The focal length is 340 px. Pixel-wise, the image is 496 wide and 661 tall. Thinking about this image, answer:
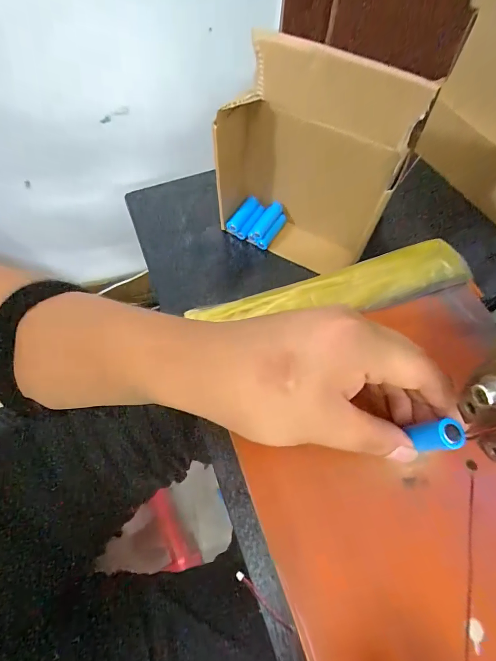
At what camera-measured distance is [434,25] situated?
2.154 feet

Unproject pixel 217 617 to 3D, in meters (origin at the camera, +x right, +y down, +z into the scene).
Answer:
(-0.035, 0.329, 0.394)

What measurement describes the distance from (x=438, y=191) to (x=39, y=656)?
64.7 cm

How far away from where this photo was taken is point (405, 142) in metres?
0.283

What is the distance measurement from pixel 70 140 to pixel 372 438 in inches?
27.90

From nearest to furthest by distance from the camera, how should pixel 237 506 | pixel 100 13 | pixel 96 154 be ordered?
pixel 237 506, pixel 100 13, pixel 96 154

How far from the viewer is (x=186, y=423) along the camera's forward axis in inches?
18.26

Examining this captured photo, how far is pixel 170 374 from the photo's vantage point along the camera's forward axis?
0.185 metres

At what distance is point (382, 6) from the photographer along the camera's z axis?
0.591 m

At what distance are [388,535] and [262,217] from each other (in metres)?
0.336

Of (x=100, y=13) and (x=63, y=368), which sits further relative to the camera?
(x=100, y=13)

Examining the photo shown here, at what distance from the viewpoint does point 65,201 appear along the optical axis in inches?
29.21

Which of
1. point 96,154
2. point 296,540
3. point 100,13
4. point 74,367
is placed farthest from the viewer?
point 96,154

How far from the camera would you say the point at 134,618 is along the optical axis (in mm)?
386

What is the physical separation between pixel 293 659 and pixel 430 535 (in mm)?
148

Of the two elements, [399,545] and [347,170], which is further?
[347,170]

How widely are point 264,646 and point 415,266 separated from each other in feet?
1.404

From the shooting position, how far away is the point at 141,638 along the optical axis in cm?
37.7

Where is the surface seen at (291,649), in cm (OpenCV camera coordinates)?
(3.2, 23.5, 25.4)

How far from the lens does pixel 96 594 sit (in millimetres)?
391

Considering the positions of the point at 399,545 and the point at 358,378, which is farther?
the point at 399,545

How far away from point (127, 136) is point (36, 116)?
146 millimetres

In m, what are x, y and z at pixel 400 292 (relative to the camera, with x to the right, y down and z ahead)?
(0.112, -0.028, 0.253)
